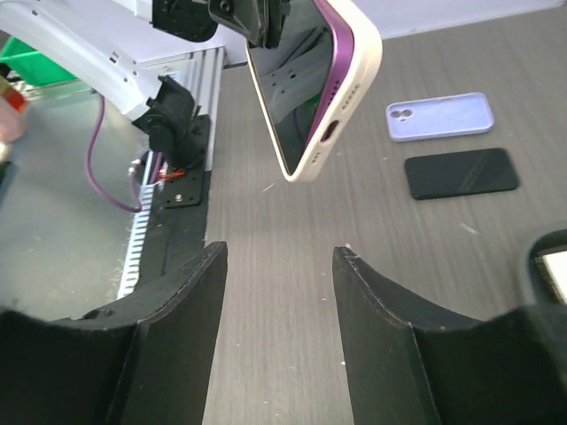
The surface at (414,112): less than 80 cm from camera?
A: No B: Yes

B

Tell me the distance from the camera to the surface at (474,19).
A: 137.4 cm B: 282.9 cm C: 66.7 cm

C

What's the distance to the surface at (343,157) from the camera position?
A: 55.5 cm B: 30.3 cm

A

